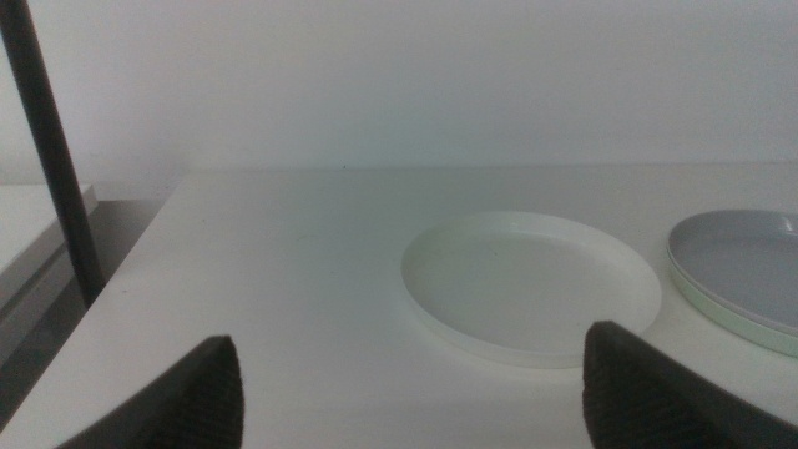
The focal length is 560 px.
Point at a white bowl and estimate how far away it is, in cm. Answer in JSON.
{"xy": [530, 283], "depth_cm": 42.2}
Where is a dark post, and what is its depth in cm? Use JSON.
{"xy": [51, 149], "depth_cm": 39.1}
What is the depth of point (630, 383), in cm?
9.7
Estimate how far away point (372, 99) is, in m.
0.601
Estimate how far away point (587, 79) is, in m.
0.596
